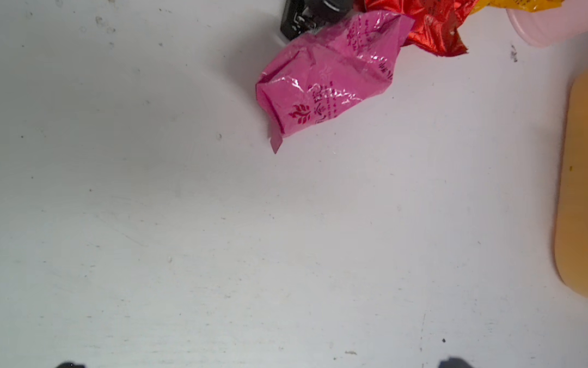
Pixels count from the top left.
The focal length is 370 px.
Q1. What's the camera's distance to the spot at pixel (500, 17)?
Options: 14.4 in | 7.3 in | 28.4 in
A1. 14.4 in

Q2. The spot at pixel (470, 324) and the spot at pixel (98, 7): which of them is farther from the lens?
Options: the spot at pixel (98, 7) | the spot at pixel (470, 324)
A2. the spot at pixel (470, 324)

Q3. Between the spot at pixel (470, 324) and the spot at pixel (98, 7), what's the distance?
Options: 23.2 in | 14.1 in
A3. 14.1 in

